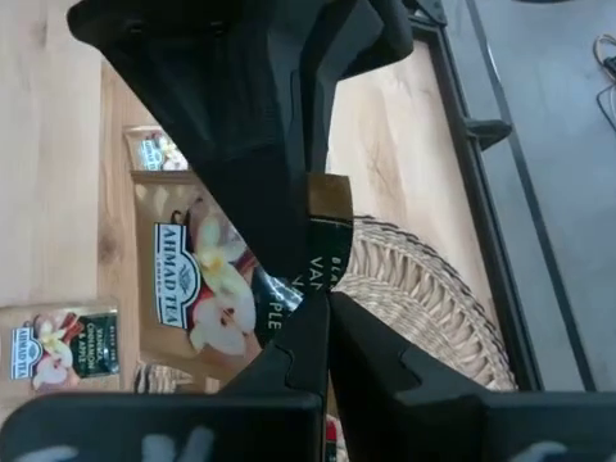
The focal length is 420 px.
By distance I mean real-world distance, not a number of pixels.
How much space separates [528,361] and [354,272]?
0.693 feet

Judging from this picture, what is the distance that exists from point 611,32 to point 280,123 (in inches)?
147.04

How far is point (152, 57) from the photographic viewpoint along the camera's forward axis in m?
0.101

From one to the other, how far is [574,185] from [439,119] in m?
2.071

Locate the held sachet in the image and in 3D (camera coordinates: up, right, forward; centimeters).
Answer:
(195,289), at (-1.7, -3.4, 12.3)

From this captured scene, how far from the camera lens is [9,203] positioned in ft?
0.951

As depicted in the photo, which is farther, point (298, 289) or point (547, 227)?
point (547, 227)

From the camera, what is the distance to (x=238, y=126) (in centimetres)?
10.2

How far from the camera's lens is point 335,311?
93mm

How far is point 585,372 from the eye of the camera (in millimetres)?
1868

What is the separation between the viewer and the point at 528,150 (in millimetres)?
2147

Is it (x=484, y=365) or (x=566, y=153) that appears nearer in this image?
(x=484, y=365)

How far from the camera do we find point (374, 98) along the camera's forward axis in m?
0.487

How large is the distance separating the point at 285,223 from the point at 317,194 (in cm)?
1.2

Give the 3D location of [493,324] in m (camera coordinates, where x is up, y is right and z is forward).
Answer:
(-0.099, 0.197, 0.454)

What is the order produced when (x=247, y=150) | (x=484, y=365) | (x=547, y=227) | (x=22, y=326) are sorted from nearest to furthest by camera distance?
(x=247, y=150)
(x=22, y=326)
(x=484, y=365)
(x=547, y=227)

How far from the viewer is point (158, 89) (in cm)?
10.3

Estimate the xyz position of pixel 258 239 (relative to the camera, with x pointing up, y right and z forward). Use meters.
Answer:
(-0.002, -0.013, 0.109)
